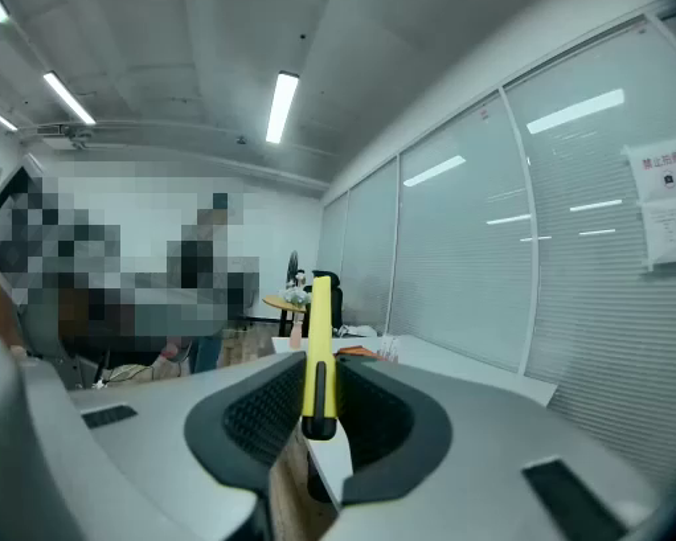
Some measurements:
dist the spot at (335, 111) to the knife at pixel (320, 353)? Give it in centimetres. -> 348.3
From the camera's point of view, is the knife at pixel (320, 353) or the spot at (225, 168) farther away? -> spot at (225, 168)
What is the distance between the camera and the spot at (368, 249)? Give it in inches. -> 86.4
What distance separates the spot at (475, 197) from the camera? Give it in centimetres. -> 108.2
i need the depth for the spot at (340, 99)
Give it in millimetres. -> 2303
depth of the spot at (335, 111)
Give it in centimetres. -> 253.6
